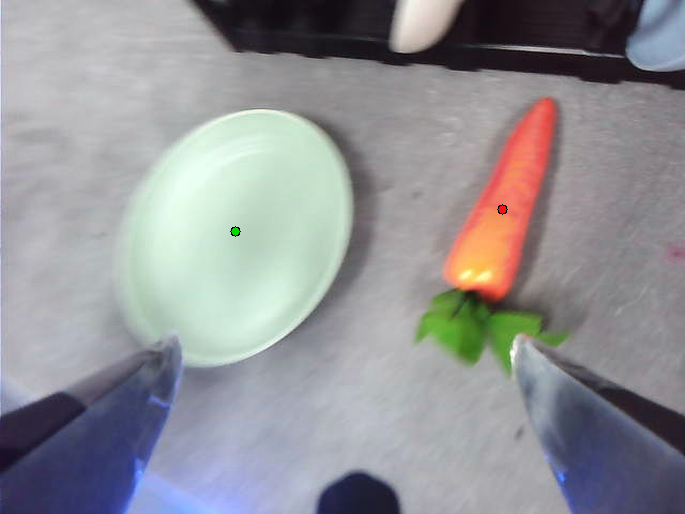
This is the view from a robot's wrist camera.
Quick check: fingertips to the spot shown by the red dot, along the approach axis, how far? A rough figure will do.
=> 16 cm.
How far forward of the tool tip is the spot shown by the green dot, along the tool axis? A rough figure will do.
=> 25 cm.
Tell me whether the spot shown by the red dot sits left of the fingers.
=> No.
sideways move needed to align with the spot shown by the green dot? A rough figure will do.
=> Left: 9 cm.
